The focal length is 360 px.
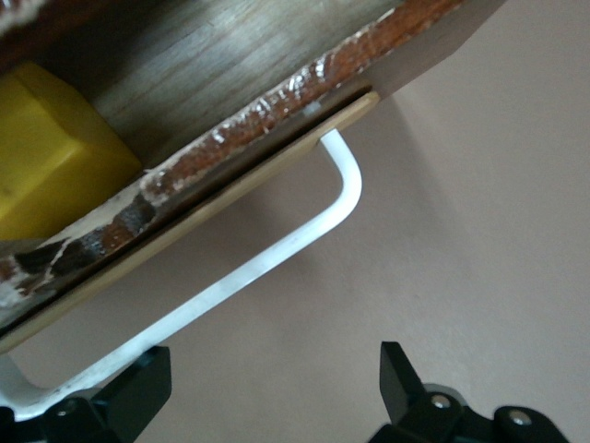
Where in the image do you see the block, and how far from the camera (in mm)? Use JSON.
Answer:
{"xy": [46, 166], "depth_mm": 137}

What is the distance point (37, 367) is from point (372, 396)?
0.897ft

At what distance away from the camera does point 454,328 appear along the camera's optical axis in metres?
0.284

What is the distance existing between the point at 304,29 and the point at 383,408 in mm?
277

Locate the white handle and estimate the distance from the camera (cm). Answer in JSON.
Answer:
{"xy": [277, 259], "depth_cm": 13.3}

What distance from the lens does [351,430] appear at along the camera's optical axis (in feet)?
0.936

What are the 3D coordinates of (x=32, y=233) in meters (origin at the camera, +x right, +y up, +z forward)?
(-0.118, -0.004, 0.157)

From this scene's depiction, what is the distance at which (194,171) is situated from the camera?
0.100m

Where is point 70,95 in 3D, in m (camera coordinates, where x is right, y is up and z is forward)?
(-0.111, 0.063, 0.172)

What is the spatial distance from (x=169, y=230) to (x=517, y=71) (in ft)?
0.987

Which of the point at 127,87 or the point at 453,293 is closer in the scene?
the point at 127,87

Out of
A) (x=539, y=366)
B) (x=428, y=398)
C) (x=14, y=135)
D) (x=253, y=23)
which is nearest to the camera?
(x=428, y=398)

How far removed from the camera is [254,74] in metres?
0.194

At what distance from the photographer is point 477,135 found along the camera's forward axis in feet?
0.935

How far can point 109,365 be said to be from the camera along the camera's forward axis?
135 millimetres

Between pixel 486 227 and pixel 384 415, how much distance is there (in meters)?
0.171

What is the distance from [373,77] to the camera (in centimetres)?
11.9

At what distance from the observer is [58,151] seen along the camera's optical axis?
13.6 cm

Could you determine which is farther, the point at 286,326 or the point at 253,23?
the point at 286,326
